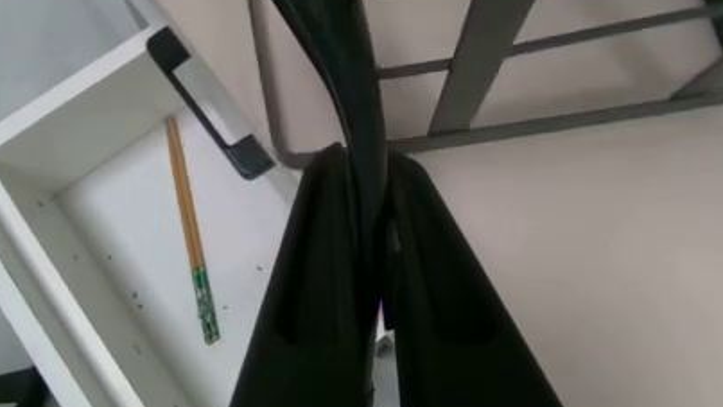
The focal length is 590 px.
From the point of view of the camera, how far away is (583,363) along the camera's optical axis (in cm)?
17.5

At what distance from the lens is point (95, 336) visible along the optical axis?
0.43 metres

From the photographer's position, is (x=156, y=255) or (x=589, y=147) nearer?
(x=589, y=147)

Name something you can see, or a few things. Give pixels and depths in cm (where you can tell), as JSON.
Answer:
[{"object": "white drawer", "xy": [94, 273]}, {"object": "chopstick", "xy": [191, 230], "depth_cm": 58.6}]

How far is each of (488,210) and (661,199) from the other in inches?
2.18

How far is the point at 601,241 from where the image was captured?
18.4 cm

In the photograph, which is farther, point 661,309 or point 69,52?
point 69,52

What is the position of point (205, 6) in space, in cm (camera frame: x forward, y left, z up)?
(19.1, 5.3, 6.6)

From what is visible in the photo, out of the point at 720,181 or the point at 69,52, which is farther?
the point at 69,52

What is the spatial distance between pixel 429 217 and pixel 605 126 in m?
0.11

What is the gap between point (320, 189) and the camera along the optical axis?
0.11 m

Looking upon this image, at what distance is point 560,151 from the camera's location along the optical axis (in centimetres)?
18.7

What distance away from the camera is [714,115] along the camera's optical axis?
19.7cm

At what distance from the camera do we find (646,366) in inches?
6.93

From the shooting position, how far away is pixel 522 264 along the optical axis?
7.08 inches

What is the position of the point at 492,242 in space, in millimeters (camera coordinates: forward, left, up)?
(180, -39, -12)

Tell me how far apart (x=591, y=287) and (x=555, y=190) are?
31 millimetres

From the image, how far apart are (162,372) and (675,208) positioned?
469 mm
